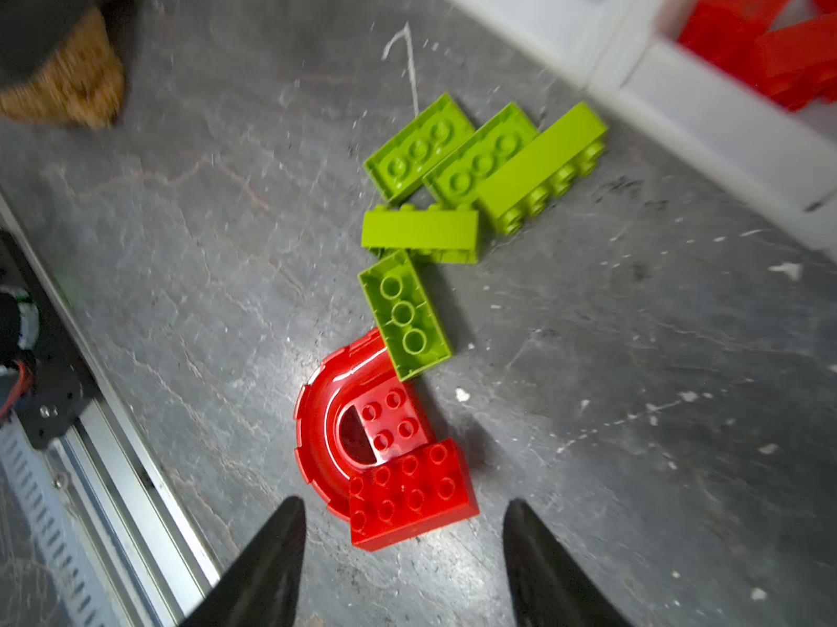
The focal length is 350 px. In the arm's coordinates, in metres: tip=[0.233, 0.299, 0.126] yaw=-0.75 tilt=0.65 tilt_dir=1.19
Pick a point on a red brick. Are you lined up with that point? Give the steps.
Red brick: pixel (415, 491)
Spot straight below the gripper: (451, 441)
Gap right in the picture ≈ -0.016 m
Gap up in the picture ≈ -0.021 m
Picture right, in the arm's axes = (cos(yaw), sin(yaw)) = (cos(-0.75), sin(-0.75)) = (0.732, -0.682)
Picture up, in the arm's axes = (-sin(yaw), cos(yaw)) = (0.682, 0.732)
Move = gap right * picture right + gap up * picture up = -0.016 * (0.732, -0.682) + (-0.021) * (0.682, 0.732) = (-0.026, -0.004) m
New position = tip + move = (0.233, 0.299) + (-0.026, -0.004) = (0.207, 0.295) m
Length of the move = sqrt((-0.026)^2 + (-0.004)^2) = 0.026 m
Lined up (within 0.02 m)? 0.026 >= 0.02, so no
